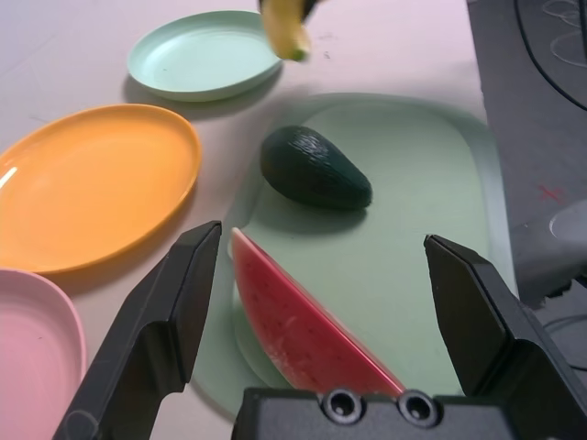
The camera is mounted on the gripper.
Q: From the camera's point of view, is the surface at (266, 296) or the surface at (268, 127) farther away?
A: The surface at (268, 127).
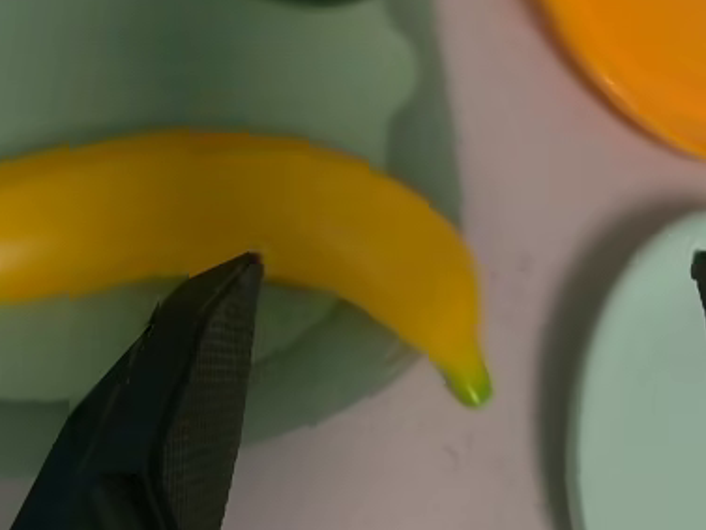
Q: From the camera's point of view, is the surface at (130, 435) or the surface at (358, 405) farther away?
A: The surface at (358, 405).
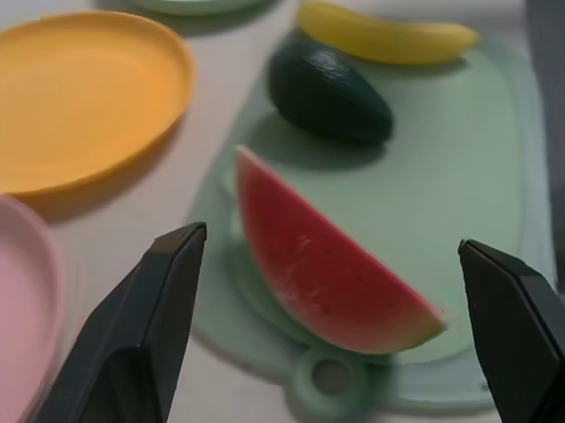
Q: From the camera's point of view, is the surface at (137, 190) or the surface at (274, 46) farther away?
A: The surface at (274, 46).
